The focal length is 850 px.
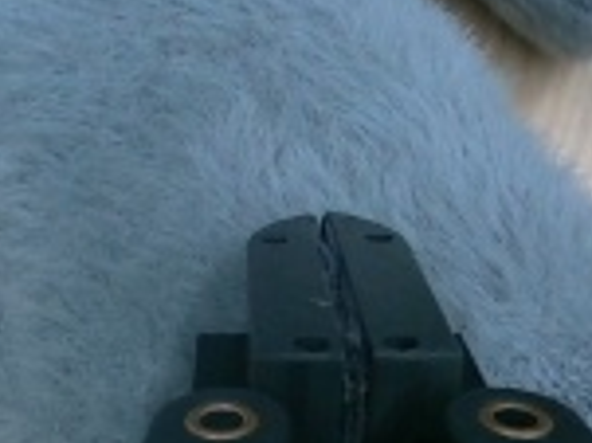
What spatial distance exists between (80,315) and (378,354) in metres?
0.043

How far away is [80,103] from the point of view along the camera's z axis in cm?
12.3

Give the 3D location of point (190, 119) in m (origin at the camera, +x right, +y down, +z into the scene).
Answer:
(-0.016, -0.015, 0.126)

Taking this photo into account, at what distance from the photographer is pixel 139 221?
11.7cm

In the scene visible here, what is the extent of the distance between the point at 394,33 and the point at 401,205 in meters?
0.030

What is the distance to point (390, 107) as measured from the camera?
0.131 metres

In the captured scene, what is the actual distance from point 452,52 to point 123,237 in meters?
0.061

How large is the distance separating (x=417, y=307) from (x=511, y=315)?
0.031 m

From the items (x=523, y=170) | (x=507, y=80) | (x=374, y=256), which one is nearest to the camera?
(x=374, y=256)

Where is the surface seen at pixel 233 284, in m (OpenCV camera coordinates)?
(-0.009, 0.009, 0.115)

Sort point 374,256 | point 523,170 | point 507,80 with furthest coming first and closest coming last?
point 507,80
point 523,170
point 374,256

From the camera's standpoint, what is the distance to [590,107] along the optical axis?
154 millimetres

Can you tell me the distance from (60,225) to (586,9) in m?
0.085

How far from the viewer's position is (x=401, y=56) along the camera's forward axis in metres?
0.136

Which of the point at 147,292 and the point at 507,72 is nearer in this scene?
the point at 147,292

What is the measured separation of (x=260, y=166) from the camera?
125 millimetres

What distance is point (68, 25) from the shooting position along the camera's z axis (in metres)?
0.129

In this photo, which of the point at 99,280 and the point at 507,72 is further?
the point at 507,72

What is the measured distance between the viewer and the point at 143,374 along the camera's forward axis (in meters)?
0.104

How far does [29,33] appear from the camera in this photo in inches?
4.97

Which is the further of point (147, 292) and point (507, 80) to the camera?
point (507, 80)

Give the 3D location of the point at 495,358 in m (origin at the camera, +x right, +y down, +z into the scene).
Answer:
(0.027, 0.018, 0.113)
